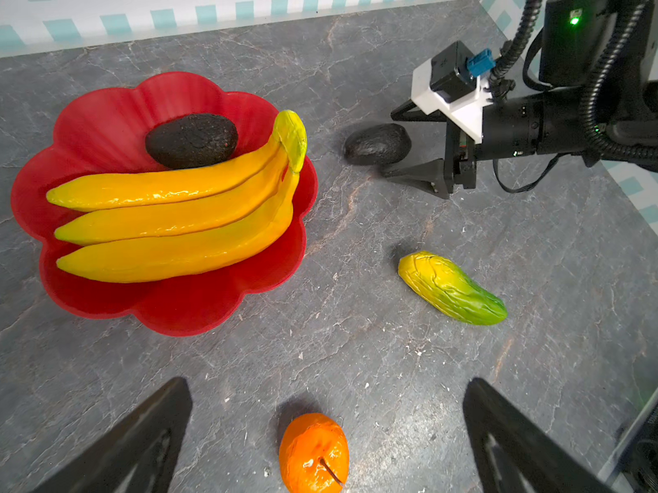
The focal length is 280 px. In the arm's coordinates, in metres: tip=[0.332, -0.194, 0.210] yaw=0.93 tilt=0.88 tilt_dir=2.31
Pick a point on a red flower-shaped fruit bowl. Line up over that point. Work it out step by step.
Red flower-shaped fruit bowl: pixel (181, 311)
Spot straight below the gripper: (275, 372)
Gap right in the picture: about -0.085 m
Gap up in the picture: about 0.047 m
Picture right, in the arm's axes = (cos(yaw), sin(yaw)) = (cos(0.93), sin(0.93)) = (0.598, 0.802)
Picture up, in the arm's axes = (-sin(yaw), cos(yaw)) = (-0.802, 0.598)
Move = gap right * picture right + gap up * picture up = -0.085 * (0.598, 0.802) + 0.047 * (-0.802, 0.598) = (-0.089, -0.040) m
Goal = tip + move = (0.332, -0.194) + (-0.089, -0.040) = (0.243, -0.234) m
Length of the move = sqrt((-0.089)^2 + (-0.040)^2) = 0.098 m
Lined up already (within 0.02 m)? 0.098 >= 0.02, so no
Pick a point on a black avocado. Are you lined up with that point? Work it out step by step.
Black avocado: pixel (190, 140)
Spot straight below the gripper: (275, 372)
Gap right in the picture: about -0.102 m
Gap up in the picture: about 0.202 m
Picture right, in the arm's axes = (cos(yaw), sin(yaw)) = (cos(0.93), sin(0.93)) = (0.598, 0.802)
Picture up, in the arm's axes = (-sin(yaw), cos(yaw)) = (-0.802, 0.598)
Move = gap right * picture right + gap up * picture up = -0.102 * (0.598, 0.802) + 0.202 * (-0.802, 0.598) = (-0.223, 0.039) m
Goal = tip + move = (0.332, -0.194) + (-0.223, 0.039) = (0.109, -0.155) m
Length of the move = sqrt((-0.223)^2 + 0.039^2) = 0.226 m
Lined up (within 0.02 m)? 0.226 >= 0.02, so no
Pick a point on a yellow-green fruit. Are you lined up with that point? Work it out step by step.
Yellow-green fruit: pixel (453, 288)
Spot straight below the gripper: (275, 372)
Gap right in the picture: about 0.184 m
Gap up in the picture: about 0.078 m
Picture right, in the arm's axes = (cos(yaw), sin(yaw)) = (cos(0.93), sin(0.93)) = (0.598, 0.802)
Picture up, in the arm's axes = (-sin(yaw), cos(yaw)) = (-0.802, 0.598)
Move = gap right * picture right + gap up * picture up = 0.184 * (0.598, 0.802) + 0.078 * (-0.802, 0.598) = (0.047, 0.194) m
Goal = tip + move = (0.332, -0.194) + (0.047, 0.194) = (0.379, 0.000) m
Length of the move = sqrt(0.047^2 + 0.194^2) = 0.200 m
Lined up (within 0.02 m)? 0.200 >= 0.02, so no
